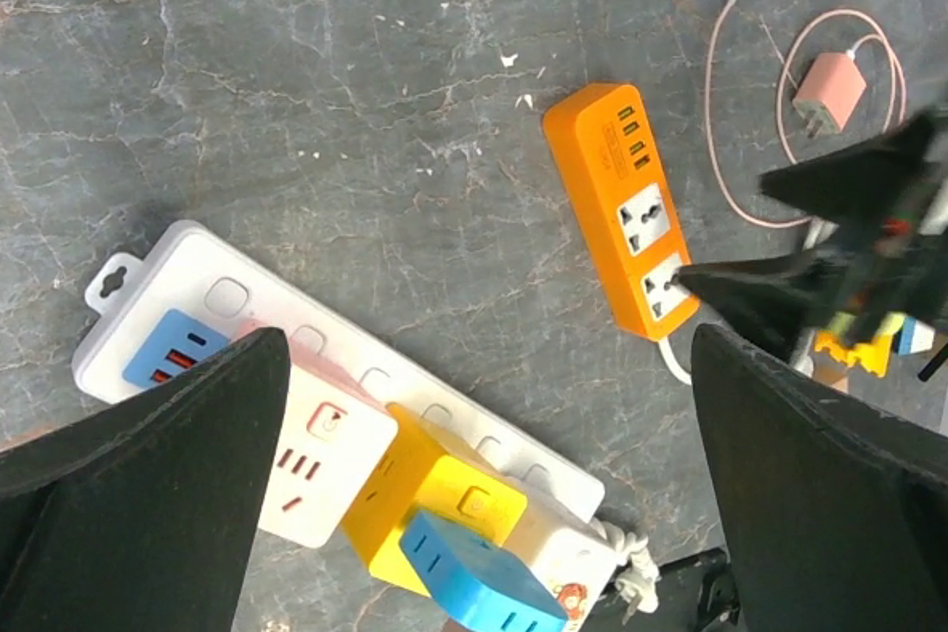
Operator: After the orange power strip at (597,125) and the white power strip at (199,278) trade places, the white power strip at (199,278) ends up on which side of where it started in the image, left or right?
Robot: right
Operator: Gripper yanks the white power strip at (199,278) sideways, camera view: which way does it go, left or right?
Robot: right
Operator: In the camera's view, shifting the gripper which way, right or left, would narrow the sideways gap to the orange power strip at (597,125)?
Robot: right
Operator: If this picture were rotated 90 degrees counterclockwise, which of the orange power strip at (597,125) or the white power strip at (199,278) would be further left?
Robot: the orange power strip
